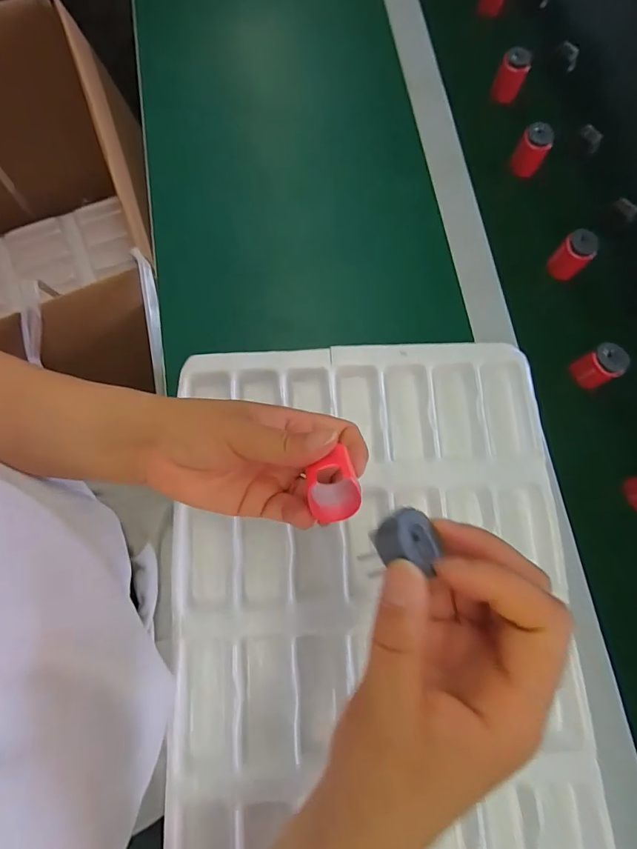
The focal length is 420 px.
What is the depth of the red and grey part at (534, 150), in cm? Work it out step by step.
Edges: (546, 123), (517, 177)
True span ≈ 6.4 cm
Span in pixels = √((546 − 517)² + (177 − 123)²) = 61 px
Distance from the camera = focal length × true span / span in pixels = 420 × 6.4 / 61 = 44.1 cm
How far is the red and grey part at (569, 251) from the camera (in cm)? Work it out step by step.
Edges: (593, 232), (553, 278)
True span ≈ 6.1 cm
Span in pixels = √((593 − 553)² + (278 − 232)²) = 61 px
Distance from the camera = focal length × true span / span in pixels = 420 × 6.1 / 61 = 42.0 cm
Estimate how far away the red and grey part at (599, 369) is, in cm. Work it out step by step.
Edges: (575, 382), (626, 351)
True span ≈ 5.6 cm
Span in pixels = √((626 − 575)² + (382 − 351)²) = 60 px
Distance from the camera = focal length × true span / span in pixels = 420 × 5.6 / 60 = 39.2 cm
